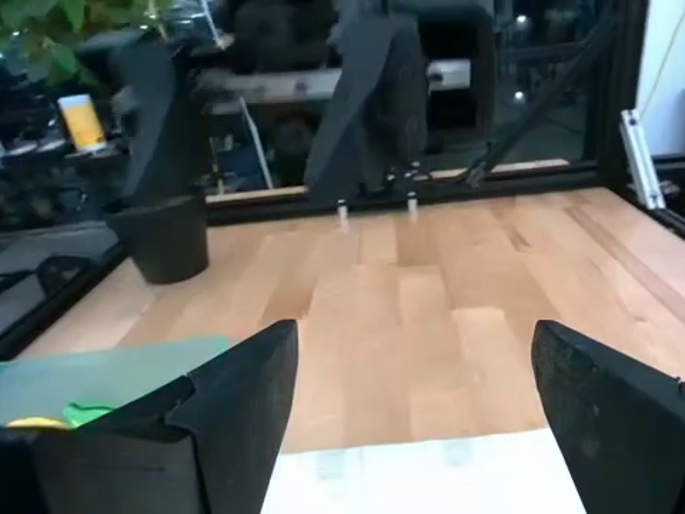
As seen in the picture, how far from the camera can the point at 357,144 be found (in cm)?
16.1

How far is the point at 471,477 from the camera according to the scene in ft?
0.857

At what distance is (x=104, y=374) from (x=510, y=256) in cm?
41.7

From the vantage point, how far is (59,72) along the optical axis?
0.456 metres

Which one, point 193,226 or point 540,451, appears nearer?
point 540,451

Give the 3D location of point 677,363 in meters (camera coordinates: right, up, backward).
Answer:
(0.252, -0.080, -0.327)

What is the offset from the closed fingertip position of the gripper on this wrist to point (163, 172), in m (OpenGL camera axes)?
(-0.083, 0.051, -0.066)

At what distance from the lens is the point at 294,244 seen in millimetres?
645

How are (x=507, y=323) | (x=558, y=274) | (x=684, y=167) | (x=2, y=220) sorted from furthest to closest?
(x=2, y=220)
(x=684, y=167)
(x=558, y=274)
(x=507, y=323)

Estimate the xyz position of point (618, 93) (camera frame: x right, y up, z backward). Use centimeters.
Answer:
(39.6, 23.5, -63.2)

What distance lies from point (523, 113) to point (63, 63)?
565 millimetres

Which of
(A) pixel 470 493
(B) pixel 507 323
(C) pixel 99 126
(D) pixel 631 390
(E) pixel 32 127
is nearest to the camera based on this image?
(D) pixel 631 390

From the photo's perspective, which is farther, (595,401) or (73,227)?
(73,227)

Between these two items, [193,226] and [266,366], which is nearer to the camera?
[266,366]

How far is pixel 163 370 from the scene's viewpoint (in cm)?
32.5

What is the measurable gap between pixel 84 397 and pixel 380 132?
0.958 ft

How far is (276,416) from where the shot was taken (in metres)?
0.090

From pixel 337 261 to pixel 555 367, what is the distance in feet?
1.595

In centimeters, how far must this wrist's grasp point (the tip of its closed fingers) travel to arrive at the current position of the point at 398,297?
37.0

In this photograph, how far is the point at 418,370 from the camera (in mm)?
367

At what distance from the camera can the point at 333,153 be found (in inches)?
5.93

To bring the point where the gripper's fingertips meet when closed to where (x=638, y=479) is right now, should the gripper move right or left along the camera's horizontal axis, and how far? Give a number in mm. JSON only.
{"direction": "right", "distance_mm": 26}

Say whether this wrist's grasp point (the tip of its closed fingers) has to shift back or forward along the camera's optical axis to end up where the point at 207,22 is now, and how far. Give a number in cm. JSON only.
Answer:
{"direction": "forward", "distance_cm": 9.8}

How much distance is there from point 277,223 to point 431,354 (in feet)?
1.369

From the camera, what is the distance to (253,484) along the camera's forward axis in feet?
0.264

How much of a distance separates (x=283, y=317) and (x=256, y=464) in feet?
1.298

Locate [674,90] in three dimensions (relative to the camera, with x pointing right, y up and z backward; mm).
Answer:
(2412, 1211, -3169)
